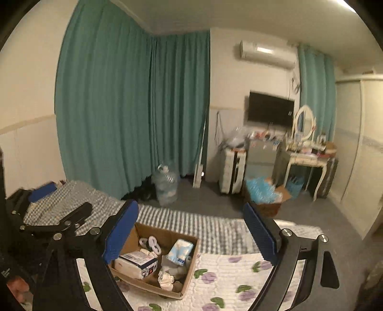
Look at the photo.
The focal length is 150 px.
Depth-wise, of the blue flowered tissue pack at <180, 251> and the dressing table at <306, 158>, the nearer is the blue flowered tissue pack.
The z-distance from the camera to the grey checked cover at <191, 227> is 549 mm.
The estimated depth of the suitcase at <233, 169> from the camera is 1776 mm.
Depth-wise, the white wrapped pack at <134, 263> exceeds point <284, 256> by 232 mm.
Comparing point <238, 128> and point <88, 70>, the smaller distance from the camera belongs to point <88, 70>.
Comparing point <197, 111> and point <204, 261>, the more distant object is point <197, 111>.
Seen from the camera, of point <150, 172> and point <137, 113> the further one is point <150, 172>.
